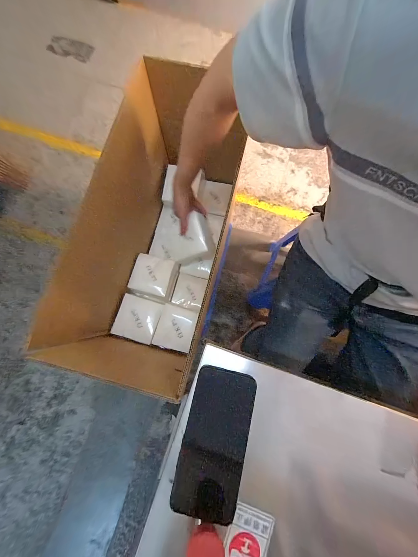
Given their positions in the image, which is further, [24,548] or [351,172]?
[24,548]

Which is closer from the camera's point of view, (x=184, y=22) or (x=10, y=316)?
(x=10, y=316)

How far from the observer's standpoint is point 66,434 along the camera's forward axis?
36.40 inches

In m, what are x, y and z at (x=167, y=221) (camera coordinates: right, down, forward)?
(-0.151, -0.207, 0.719)

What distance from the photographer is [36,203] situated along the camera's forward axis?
1.074 m

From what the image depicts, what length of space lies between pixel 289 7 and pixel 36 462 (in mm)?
1561

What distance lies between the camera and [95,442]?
0.911 metres

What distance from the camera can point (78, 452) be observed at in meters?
0.906

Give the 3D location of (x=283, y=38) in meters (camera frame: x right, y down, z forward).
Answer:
(0.068, -0.220, 0.183)

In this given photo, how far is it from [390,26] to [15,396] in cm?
149.2

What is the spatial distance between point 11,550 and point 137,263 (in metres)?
1.414

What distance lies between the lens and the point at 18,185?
1052 mm

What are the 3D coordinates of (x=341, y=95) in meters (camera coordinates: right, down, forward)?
(0.104, -0.144, 0.156)

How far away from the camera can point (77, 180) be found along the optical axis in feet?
3.794

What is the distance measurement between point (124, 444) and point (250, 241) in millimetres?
1159

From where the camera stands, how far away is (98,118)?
135.5cm

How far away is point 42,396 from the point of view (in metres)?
0.950

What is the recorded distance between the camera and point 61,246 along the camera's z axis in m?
1.047

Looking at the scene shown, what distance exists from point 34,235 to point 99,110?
0.966 metres

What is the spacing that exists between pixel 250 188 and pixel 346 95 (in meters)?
1.079

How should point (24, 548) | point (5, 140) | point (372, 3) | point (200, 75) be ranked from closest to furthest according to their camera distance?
point (372, 3), point (200, 75), point (24, 548), point (5, 140)

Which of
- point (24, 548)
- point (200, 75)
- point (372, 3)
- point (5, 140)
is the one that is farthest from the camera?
point (5, 140)

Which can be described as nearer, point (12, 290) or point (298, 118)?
point (298, 118)
